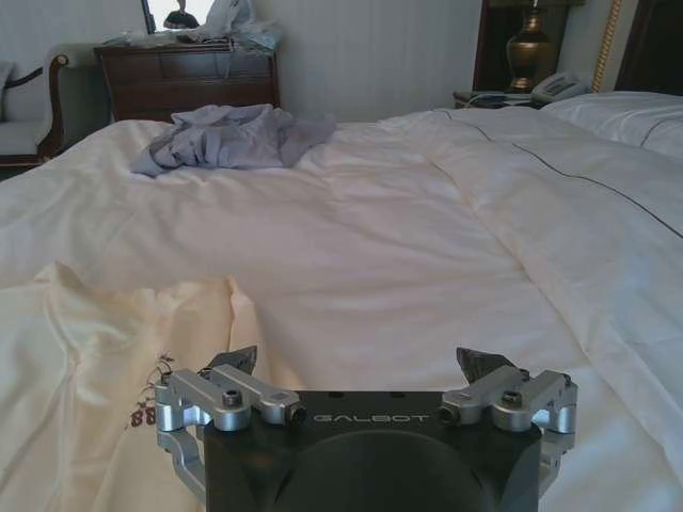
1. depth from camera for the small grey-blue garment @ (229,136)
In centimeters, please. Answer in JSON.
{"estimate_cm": 106.1}
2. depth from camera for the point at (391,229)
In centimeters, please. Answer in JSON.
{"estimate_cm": 68.7}
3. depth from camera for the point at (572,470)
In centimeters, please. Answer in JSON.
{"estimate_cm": 31.1}
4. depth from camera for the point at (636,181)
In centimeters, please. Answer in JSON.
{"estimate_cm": 67.1}
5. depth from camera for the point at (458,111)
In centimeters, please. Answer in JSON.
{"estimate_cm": 142.2}
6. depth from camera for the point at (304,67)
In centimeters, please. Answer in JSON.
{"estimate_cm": 322.5}
